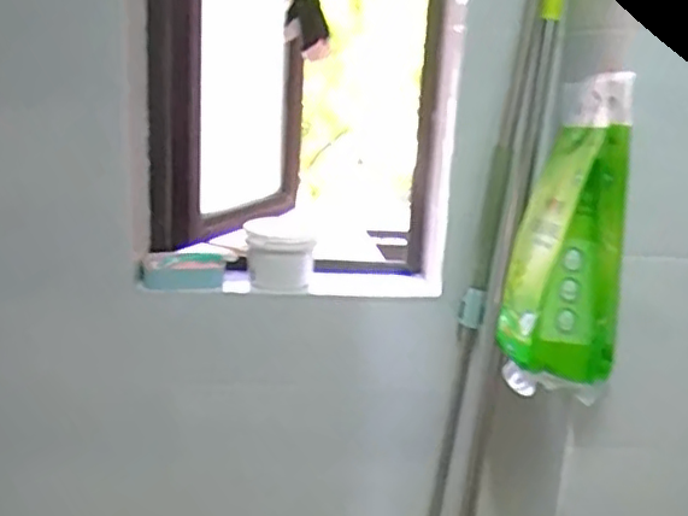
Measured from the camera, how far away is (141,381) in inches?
54.65

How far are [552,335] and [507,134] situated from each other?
34.3cm

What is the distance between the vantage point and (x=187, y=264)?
47.79 inches

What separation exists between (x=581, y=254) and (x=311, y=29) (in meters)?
0.796

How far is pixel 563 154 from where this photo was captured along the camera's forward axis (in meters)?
1.039

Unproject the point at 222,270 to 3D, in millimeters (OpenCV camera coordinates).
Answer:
(-206, 21, 1235)

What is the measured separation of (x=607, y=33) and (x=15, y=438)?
1290mm

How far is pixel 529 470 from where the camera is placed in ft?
4.397

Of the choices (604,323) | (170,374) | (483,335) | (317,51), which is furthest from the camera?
(317,51)

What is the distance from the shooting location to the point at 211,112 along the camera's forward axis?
54.11 inches

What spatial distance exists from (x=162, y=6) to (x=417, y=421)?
943mm

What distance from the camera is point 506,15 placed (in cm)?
114.1

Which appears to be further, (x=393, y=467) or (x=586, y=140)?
(x=393, y=467)

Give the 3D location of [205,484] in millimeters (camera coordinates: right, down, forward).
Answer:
(-294, 479, 1548)

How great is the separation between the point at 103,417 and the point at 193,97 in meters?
0.666

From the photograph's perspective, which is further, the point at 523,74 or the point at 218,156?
the point at 218,156

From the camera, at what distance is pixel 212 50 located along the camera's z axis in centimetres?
133.2

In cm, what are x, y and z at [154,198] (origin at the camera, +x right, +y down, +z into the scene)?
(-31.9, -10.1, 123.1)

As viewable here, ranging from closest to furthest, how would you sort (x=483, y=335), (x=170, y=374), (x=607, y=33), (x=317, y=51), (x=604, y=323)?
1. (x=604, y=323)
2. (x=607, y=33)
3. (x=483, y=335)
4. (x=170, y=374)
5. (x=317, y=51)

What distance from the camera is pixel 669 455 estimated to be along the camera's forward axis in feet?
3.822

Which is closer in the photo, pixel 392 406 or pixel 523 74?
pixel 523 74

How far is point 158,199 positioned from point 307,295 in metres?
0.304

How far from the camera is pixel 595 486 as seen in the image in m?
1.206
